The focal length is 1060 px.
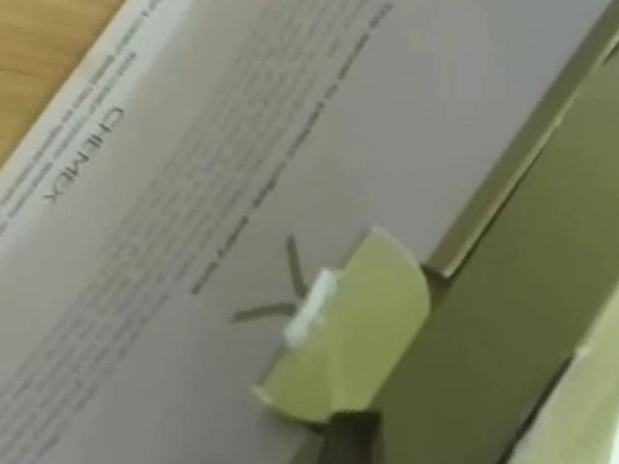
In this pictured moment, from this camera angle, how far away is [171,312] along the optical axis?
8.65 inches

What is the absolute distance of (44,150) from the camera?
29.0 cm

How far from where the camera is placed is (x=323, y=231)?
0.205 metres

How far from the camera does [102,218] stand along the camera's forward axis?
25.7cm

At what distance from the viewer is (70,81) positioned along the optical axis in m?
0.293

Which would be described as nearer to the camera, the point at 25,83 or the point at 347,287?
the point at 347,287

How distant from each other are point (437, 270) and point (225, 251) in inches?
2.17

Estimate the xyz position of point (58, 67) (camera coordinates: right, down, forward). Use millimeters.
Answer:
(-62, -41, 291)

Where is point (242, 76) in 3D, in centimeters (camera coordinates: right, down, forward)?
(-1.4, -3.5, 25.4)

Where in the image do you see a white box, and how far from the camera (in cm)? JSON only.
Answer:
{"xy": [176, 167], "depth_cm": 25.0}

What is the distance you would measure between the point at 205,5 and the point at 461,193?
120 mm

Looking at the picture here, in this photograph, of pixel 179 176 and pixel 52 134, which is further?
pixel 52 134

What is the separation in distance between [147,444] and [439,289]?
0.210 ft

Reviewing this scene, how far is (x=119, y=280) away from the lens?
0.781 ft

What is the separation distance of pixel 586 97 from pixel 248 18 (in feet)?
0.349

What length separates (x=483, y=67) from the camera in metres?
0.205

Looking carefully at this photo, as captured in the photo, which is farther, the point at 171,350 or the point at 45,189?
the point at 45,189

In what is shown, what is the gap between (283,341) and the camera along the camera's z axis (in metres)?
0.189
